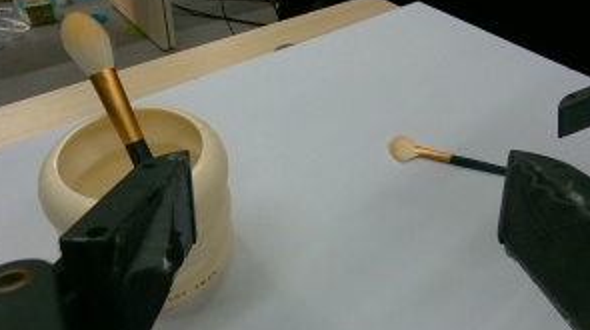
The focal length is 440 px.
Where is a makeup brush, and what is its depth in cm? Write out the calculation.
Pixel: (85, 41)
Opposite edges: (70, 13), (147, 144)
Size in the image = √((147 - 70)² + (144 - 13)²) = 152 px
Real size ≈ 8.6 cm
Depth = focal length · real size / size in the image = 440 · 8.6 / 152 = 24.9 cm
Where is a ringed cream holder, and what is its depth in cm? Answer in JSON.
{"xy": [85, 163], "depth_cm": 26.4}
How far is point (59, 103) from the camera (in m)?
0.467
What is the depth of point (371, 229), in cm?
34.0
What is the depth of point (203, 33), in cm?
197.1
